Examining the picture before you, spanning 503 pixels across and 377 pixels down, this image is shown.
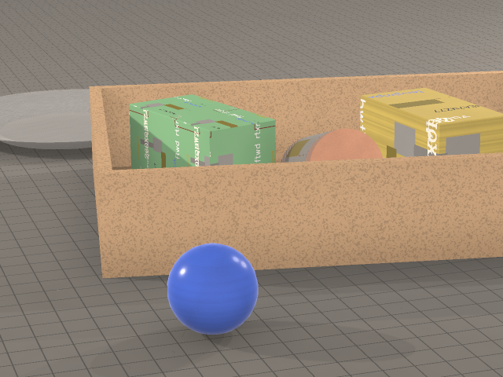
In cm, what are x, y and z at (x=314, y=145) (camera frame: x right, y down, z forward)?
(4.6, -3.1, 104.5)

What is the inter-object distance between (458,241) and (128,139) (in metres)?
0.37

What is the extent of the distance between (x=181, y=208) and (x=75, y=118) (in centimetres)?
49.4

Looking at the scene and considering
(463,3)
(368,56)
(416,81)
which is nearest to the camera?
(416,81)

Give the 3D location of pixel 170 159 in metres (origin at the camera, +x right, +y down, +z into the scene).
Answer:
(-0.066, -0.023, 1.157)

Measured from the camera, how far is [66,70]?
1.73 m

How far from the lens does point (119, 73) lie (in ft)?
5.59

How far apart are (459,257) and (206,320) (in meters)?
0.24

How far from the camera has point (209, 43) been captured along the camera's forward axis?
1891 mm

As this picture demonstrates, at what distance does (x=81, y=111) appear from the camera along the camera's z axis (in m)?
1.48

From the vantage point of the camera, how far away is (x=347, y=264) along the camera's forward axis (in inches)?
39.99

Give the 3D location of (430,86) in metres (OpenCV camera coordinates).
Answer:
(0.162, -0.093, 1.291)

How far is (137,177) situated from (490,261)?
0.849 ft

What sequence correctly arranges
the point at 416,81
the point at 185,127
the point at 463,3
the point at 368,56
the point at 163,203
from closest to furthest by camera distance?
the point at 163,203 → the point at 185,127 → the point at 416,81 → the point at 368,56 → the point at 463,3

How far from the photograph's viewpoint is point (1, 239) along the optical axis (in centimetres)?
108.4

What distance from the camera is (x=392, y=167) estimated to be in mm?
1000

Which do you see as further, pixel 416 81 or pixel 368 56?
pixel 368 56

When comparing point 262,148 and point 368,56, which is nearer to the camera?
point 262,148

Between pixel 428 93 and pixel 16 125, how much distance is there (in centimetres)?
44.5

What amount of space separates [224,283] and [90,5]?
1.43m

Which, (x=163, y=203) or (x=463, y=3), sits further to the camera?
(x=463, y=3)

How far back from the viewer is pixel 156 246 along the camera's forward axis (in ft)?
3.26

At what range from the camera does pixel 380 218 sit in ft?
3.31
